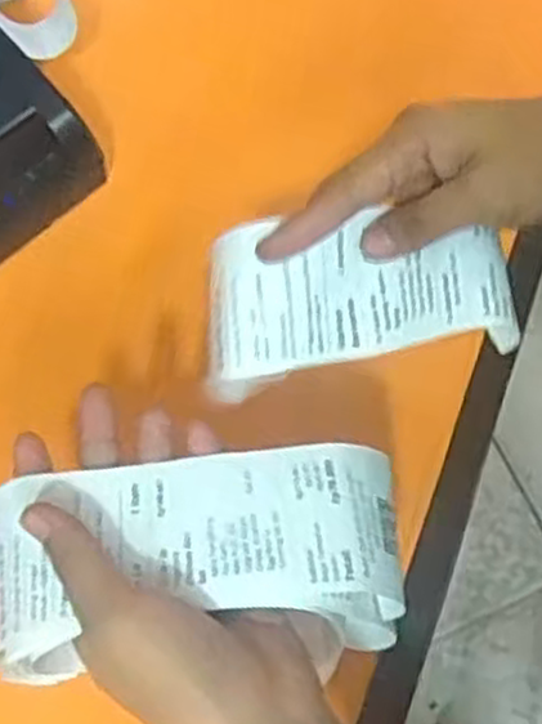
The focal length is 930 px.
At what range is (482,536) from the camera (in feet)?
4.02

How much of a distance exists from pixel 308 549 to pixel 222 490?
3.7 cm

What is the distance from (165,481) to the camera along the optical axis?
343 mm

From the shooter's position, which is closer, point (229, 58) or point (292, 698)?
point (292, 698)

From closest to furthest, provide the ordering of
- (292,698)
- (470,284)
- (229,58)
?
(292,698) → (470,284) → (229,58)

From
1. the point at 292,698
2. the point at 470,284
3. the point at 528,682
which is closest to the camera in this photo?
the point at 292,698

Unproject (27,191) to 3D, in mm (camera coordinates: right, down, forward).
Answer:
(-136, -95, 515)

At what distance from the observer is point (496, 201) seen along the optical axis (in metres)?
0.32

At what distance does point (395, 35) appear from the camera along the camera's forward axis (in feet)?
2.02

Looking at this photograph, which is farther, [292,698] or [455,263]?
[455,263]

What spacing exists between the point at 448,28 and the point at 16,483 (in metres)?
0.44

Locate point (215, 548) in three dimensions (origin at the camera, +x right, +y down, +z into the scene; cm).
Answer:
(-1.8, 6.1, 32.7)

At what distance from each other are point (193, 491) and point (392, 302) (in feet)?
0.33

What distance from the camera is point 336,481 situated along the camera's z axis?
0.34 metres

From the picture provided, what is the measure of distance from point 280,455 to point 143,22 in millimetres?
364

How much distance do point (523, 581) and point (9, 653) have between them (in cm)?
97.7

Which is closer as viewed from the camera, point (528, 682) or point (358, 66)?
point (358, 66)

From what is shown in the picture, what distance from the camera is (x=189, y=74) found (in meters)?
0.59

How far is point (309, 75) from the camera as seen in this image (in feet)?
2.00

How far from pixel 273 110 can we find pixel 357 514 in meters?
0.34

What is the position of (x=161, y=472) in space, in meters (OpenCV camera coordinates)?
(-0.039, 0.039, 0.345)

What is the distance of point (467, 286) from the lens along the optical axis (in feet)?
1.10

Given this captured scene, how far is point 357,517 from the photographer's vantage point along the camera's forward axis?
1.112ft
